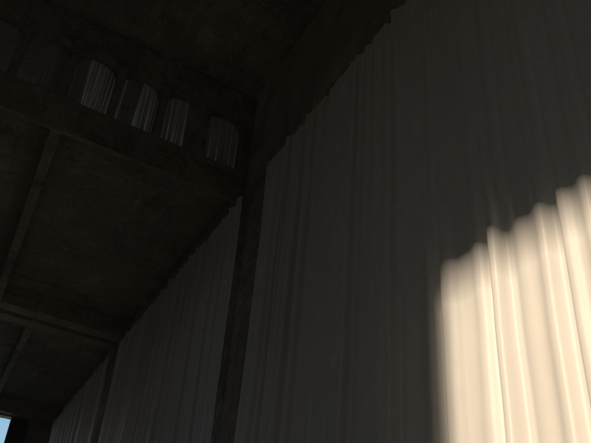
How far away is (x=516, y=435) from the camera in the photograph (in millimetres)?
4322

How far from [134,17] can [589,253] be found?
10.4m

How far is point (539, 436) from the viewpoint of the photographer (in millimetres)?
4226

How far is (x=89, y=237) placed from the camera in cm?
1464

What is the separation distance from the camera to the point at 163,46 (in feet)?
43.0

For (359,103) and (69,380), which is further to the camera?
(69,380)

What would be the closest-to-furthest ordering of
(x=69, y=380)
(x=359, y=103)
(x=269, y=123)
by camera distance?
(x=359, y=103), (x=269, y=123), (x=69, y=380)

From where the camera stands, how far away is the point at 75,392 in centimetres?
2240

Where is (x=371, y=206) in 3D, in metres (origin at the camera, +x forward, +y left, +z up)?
(7.47, -0.86, 0.16)

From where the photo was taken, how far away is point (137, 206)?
1359cm

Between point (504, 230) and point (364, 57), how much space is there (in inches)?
176

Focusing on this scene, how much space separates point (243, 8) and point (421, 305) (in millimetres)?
8166

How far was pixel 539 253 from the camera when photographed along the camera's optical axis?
486 centimetres

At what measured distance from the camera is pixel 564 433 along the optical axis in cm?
405

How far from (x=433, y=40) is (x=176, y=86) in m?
6.67

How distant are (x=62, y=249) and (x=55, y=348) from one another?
605cm

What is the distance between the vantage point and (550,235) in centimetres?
488

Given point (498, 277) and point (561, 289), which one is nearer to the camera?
point (561, 289)

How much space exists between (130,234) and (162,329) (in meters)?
2.28

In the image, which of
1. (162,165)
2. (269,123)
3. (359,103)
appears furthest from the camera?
(269,123)

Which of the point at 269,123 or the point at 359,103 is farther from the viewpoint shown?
the point at 269,123

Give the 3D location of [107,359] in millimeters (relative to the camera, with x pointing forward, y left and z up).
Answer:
(18156, 5420, -3968)

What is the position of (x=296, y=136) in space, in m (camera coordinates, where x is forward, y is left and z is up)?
(10.50, -0.01, 1.31)
